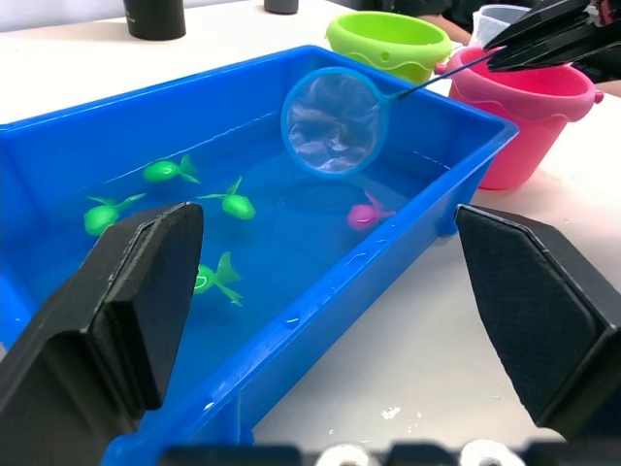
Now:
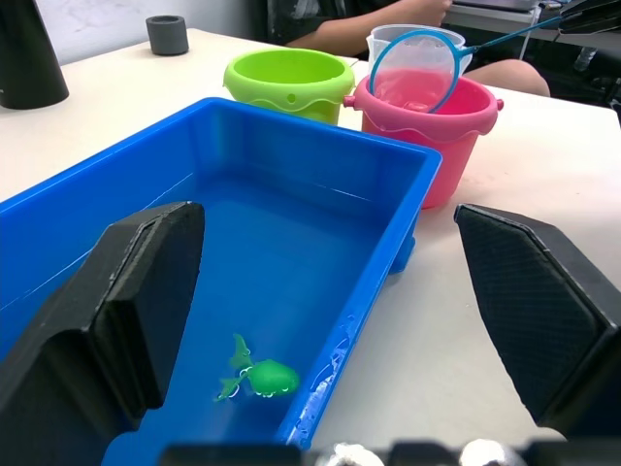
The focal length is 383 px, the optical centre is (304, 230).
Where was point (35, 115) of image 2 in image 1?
[154, 45]
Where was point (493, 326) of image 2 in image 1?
on the gripper
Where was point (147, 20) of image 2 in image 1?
out of view
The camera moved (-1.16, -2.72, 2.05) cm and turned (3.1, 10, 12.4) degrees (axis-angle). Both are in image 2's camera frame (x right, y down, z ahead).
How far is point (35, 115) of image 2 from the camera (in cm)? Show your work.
Same point in image 1: (154, 45)
Lens distortion: small
With the camera's turn undone = (154, 45) rotated by (-3.1, -10, -12.4) degrees = (37, 99)
Parallax in y = 99 - 115 = -16 px
Pixels from centre = 99 - 230 = -131 px
Depth = (focal length · move down - pixels from centre · move ahead) / parallax = (383 · (-2.72) - (-131) · 2.05) / (-16) = (-1041.76 - (-268.55)) / (-16) = -773.21 / (-16) = 48.3 cm
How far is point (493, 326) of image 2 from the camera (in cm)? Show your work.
Same point in image 1: it moves with the camera, so can't triangulate
Depth by eye ≈ 8.1 cm
